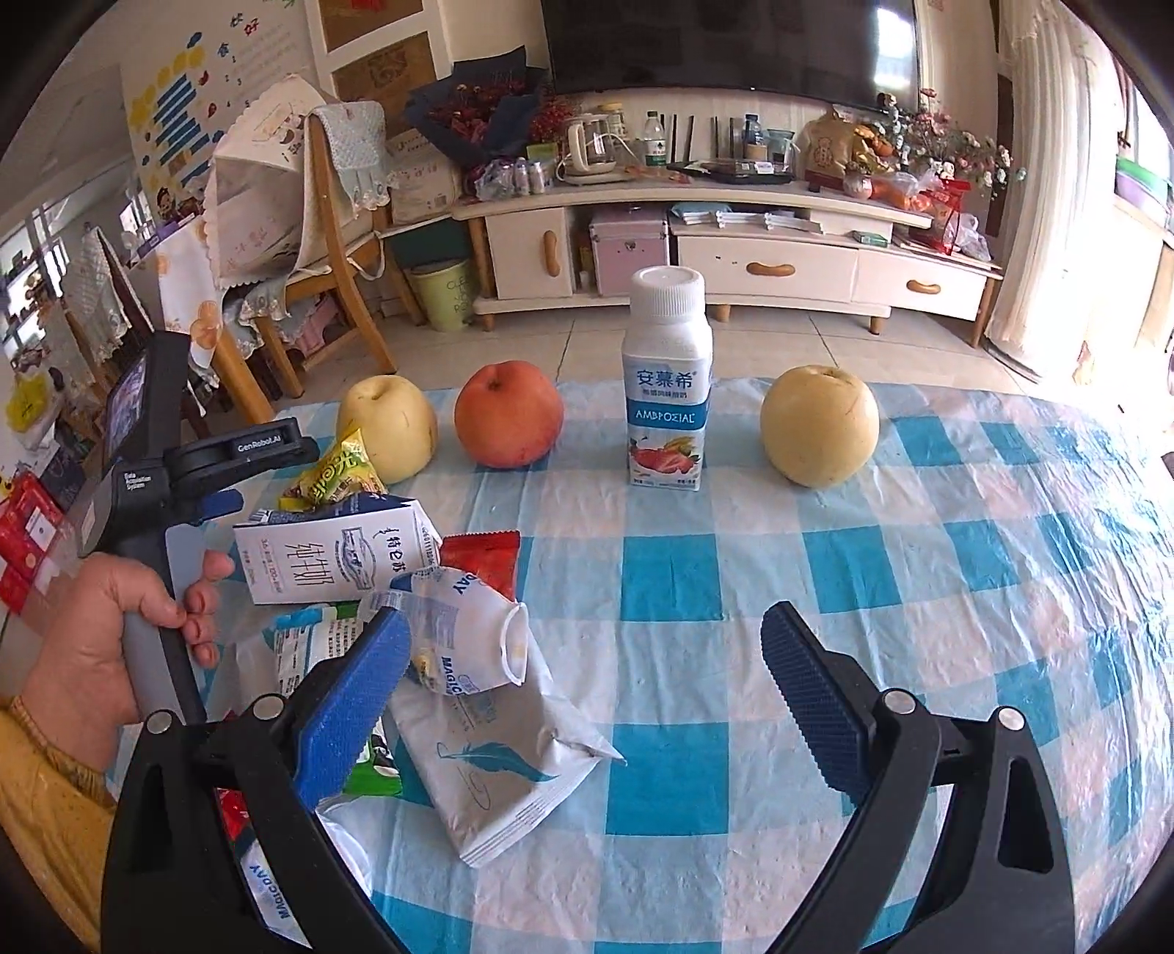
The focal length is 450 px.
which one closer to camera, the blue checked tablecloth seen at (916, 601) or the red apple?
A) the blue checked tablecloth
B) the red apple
A

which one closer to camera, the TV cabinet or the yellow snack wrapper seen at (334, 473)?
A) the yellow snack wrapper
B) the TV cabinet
A

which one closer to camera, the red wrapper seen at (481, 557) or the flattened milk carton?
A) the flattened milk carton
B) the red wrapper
A

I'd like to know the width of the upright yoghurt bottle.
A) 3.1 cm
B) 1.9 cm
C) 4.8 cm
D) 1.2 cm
C

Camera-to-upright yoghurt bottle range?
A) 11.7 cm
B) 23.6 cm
B

